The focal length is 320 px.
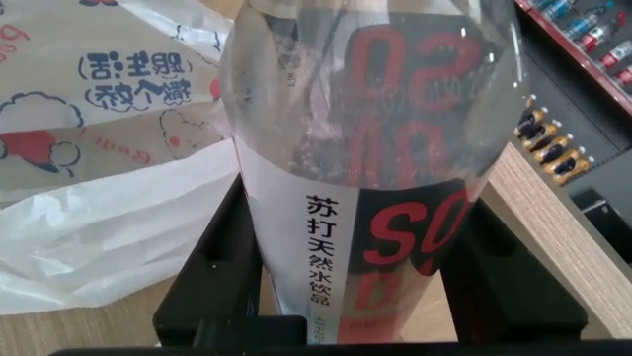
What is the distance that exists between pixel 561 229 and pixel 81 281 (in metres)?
0.287

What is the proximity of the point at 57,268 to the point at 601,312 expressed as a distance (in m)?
0.301

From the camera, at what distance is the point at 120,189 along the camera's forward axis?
0.186 metres

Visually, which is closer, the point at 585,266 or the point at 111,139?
the point at 585,266

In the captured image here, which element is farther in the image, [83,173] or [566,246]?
[83,173]

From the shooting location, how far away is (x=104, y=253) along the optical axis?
0.214 metres

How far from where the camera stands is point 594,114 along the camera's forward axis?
155.8cm

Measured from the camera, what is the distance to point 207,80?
0.361m

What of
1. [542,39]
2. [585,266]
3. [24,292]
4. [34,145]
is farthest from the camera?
[542,39]

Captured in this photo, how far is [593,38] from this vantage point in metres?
1.427

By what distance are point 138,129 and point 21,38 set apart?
10.9 cm

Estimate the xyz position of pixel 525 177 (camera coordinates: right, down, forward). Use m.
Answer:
(0.108, 0.000, 0.162)

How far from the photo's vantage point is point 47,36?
0.265 metres

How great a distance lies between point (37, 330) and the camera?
20.4 cm

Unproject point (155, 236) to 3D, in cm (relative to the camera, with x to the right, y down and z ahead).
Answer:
(-11.6, 4.3, 23.2)

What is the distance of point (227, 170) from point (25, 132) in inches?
6.43

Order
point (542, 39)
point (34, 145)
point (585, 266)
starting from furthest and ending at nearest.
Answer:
1. point (542, 39)
2. point (34, 145)
3. point (585, 266)

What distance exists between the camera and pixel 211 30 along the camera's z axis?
0.288 m

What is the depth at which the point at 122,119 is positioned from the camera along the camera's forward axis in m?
0.307

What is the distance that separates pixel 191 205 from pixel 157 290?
0.086 meters

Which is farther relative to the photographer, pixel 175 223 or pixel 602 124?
pixel 602 124

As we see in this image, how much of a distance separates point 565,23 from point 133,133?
187.5cm

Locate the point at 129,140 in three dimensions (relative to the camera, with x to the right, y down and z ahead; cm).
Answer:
(-18.3, -3.6, 31.5)
